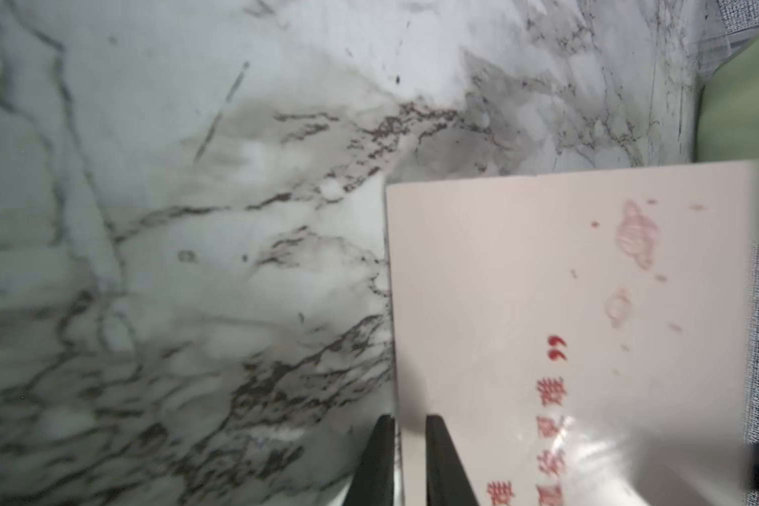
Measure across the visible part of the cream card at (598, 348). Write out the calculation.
Actual size ≈ 9.5 cm
Opposite edges: (395, 348), (748, 348)
Apparent size = 748 - 395 = 353 px
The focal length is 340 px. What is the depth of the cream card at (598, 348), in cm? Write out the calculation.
Distance = focal length · actual size / apparent size = 340 · 9.5 / 353 = 9.2 cm
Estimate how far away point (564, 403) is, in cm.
9.2
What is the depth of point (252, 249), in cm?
6.6
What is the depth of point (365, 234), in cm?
8.3
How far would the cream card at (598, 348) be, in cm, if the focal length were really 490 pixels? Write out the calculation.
Distance = focal length · actual size / apparent size = 490 · 9.5 / 353 = 13.2 cm
